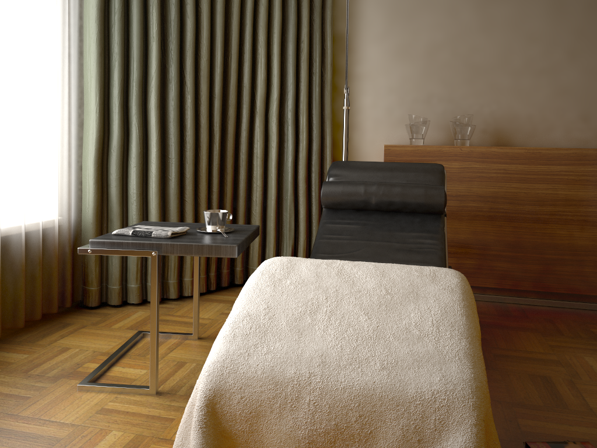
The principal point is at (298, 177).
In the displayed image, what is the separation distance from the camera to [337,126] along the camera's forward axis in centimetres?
358

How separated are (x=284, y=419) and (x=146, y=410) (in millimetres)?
783

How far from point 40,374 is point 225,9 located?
2.12 meters

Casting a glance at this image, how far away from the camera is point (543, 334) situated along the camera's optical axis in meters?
2.45

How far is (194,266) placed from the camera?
226cm

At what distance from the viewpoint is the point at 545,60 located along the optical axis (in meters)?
3.26

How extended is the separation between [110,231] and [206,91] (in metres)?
0.92

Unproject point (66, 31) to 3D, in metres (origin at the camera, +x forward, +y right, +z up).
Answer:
(2.51, -1.13, 0.71)

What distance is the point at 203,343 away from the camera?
2226mm

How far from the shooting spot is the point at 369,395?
3.44 feet

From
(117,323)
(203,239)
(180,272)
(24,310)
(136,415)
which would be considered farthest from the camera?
(180,272)

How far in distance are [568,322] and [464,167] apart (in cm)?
96

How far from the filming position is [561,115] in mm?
3258

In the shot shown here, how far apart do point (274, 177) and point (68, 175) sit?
1177 millimetres

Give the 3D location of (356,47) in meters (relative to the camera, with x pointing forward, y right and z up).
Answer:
(3.53, 0.40, 0.89)

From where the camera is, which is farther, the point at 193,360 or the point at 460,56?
the point at 460,56

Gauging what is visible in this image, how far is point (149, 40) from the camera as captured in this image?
2.73 meters

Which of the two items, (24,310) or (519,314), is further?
(519,314)

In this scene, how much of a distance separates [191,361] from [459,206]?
5.76 feet

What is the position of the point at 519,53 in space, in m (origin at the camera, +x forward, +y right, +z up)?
(3.30, 1.41, 0.80)

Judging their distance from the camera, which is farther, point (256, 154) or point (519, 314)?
point (256, 154)

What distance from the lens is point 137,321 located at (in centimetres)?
249

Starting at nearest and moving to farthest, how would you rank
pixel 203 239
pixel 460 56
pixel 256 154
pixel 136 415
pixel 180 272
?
pixel 136 415, pixel 203 239, pixel 180 272, pixel 256 154, pixel 460 56
